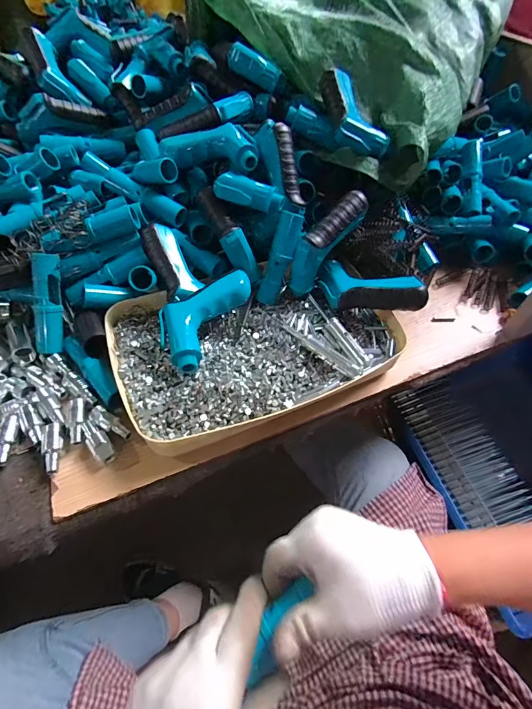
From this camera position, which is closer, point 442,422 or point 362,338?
point 362,338

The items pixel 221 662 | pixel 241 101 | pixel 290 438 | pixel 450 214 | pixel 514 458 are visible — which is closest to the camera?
pixel 221 662

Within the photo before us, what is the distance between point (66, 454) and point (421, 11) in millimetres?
846

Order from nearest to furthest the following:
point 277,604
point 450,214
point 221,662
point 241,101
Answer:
1. point 221,662
2. point 277,604
3. point 241,101
4. point 450,214

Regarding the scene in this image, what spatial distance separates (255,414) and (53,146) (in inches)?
19.95

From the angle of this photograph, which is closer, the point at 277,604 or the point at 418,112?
the point at 277,604

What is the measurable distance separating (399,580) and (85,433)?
327 mm

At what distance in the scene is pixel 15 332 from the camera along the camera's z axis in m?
0.466

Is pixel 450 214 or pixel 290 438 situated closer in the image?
pixel 450 214

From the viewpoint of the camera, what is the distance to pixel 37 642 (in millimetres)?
432

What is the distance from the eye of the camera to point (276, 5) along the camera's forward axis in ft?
1.804

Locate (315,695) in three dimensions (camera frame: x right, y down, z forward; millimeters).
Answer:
(51, 349, 369)

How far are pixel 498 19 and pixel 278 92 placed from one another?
0.501 metres

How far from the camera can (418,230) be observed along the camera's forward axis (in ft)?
1.751

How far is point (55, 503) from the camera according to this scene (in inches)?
14.21

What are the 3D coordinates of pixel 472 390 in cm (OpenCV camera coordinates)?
(50.1, 8.9, 87.4)

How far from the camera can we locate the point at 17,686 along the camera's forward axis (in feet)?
1.270

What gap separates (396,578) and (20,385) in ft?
1.455

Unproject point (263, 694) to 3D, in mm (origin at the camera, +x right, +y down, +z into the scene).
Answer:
(-1, 225, 239)

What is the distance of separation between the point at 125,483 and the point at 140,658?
0.360m

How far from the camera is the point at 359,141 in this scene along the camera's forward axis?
1.534 feet

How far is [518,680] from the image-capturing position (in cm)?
37.2

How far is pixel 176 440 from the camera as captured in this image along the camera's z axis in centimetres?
35.5
